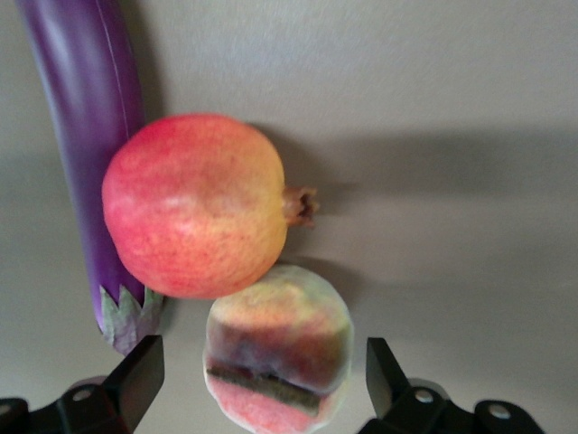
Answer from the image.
For the quickest grab of the purple eggplant, should the gripper parked at the right or left edge of the picture be used?
A: left B: right
Answer: A
If I crop a thin strip at a time from the right side, which of the purple eggplant or the peach stays in the picture longer?
A: the peach B: the purple eggplant
Answer: B
Would lifting the round red fruit at (x=195, y=203) straight up in the picture leave it on the right side of the image?
A: yes B: no
Answer: B
